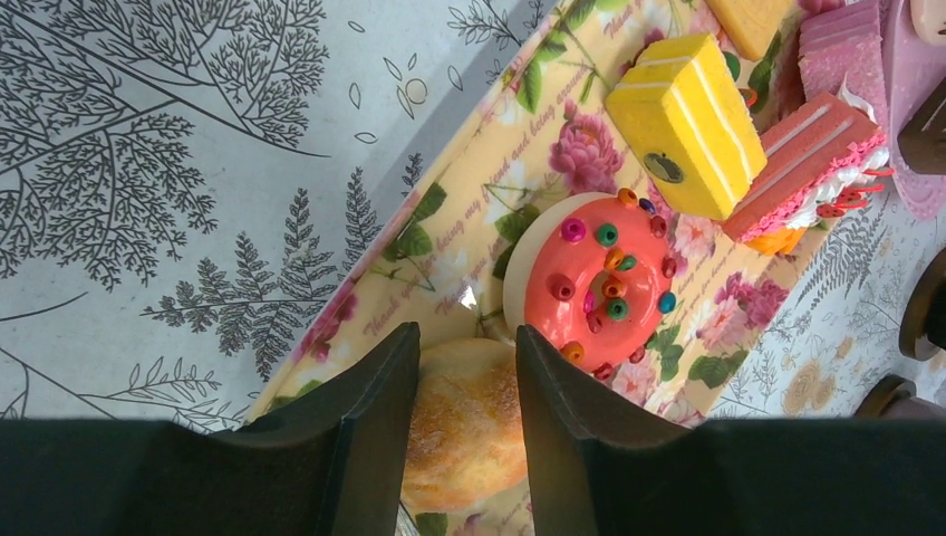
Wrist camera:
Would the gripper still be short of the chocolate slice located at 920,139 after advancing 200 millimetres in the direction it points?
no

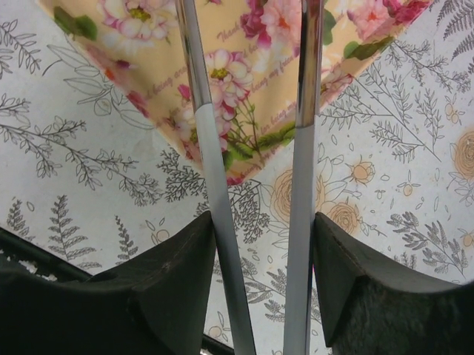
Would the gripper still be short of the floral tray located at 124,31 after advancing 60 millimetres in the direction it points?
yes

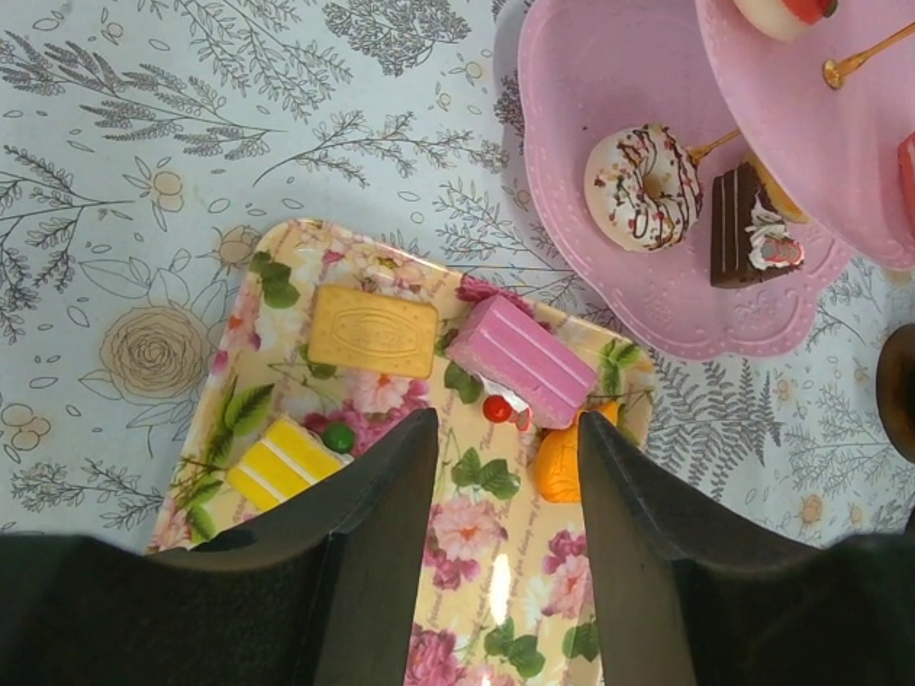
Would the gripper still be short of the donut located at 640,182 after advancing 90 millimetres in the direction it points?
yes

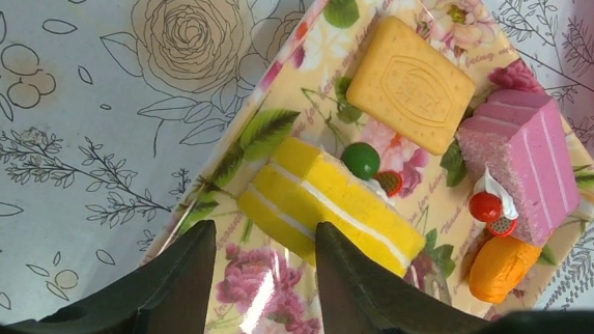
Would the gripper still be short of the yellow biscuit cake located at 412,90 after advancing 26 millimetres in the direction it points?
yes

